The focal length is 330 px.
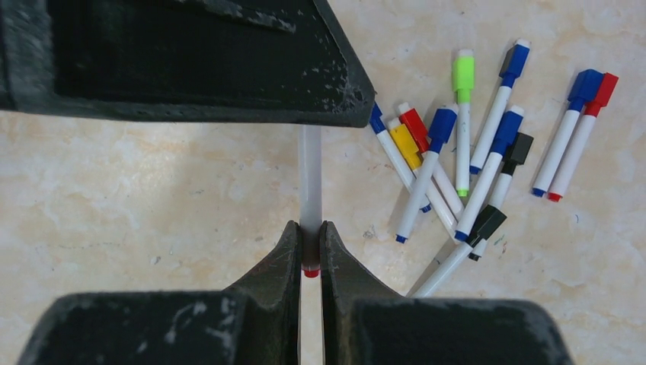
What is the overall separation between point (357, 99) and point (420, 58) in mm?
191

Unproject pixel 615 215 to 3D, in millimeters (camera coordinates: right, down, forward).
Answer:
(233, 25, 259)

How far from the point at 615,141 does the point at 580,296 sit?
0.414 feet

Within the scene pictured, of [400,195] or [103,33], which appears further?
[400,195]

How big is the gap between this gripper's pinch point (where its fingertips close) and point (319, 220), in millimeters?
14

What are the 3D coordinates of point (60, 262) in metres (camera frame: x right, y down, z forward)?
(-0.211, 0.063, 0.262)

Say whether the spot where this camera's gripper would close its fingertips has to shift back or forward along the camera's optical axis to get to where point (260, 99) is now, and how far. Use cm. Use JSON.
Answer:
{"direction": "back", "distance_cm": 6.6}

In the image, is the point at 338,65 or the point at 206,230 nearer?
the point at 338,65

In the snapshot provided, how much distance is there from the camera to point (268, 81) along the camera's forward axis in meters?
0.083

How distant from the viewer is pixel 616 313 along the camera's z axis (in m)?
0.257

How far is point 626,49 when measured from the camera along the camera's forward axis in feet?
0.857

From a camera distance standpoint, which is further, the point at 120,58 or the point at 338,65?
the point at 338,65

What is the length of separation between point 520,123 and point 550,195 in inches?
2.43

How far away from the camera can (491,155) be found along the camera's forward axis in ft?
0.818

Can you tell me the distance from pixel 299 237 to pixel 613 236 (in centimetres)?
27.6

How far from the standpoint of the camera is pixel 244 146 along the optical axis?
10.32 inches

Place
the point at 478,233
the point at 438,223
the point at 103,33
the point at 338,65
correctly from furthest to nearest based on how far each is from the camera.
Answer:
the point at 438,223
the point at 478,233
the point at 338,65
the point at 103,33

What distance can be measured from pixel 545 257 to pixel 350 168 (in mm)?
171

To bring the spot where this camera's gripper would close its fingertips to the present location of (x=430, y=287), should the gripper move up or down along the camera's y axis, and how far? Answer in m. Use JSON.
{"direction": "down", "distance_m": 0.058}

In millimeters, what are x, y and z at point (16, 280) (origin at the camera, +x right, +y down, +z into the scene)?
(-247, 77, 262)

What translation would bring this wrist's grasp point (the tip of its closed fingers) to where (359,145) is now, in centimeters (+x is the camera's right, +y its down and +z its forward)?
(3.2, -5.2, 11.3)

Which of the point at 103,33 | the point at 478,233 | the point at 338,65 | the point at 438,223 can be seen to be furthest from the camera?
the point at 438,223

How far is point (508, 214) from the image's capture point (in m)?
0.260

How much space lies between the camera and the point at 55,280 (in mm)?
261

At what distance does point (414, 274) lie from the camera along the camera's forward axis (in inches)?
10.21

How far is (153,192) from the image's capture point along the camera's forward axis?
262 mm

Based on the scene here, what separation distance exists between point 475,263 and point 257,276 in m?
0.225
